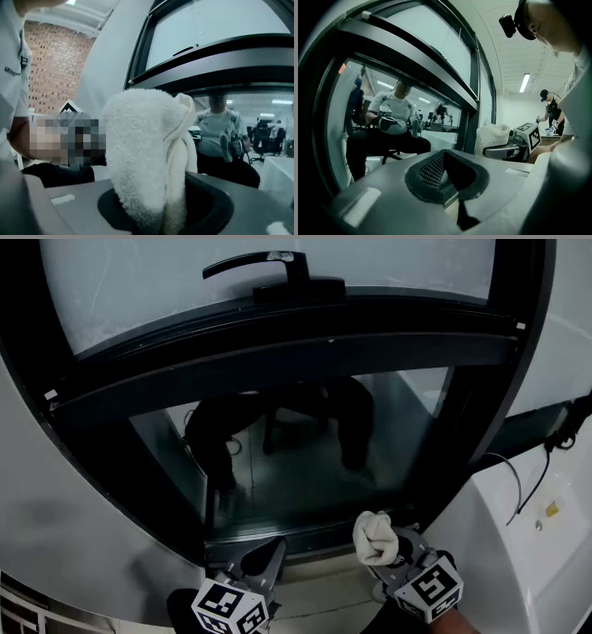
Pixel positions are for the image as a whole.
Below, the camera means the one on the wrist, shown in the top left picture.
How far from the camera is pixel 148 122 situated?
72 mm

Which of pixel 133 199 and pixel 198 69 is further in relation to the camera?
pixel 198 69

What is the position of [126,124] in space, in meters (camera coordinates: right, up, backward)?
(-0.016, -0.005, -0.072)

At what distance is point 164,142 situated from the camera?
0.254 feet

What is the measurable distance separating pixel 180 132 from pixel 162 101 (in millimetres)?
33

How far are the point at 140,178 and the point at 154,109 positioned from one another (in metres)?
0.054

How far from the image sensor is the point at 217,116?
1.793 feet

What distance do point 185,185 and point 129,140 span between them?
69 mm

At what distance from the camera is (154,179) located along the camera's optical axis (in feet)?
0.212

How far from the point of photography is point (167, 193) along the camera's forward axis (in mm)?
69

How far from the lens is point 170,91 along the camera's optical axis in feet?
1.315

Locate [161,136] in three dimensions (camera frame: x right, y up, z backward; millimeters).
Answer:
(12, -16, -77)

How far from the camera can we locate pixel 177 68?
308 millimetres

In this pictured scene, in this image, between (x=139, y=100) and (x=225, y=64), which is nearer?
(x=139, y=100)

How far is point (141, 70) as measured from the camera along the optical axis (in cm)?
59.8

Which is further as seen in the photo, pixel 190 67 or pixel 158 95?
pixel 190 67

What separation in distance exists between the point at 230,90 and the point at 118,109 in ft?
1.154
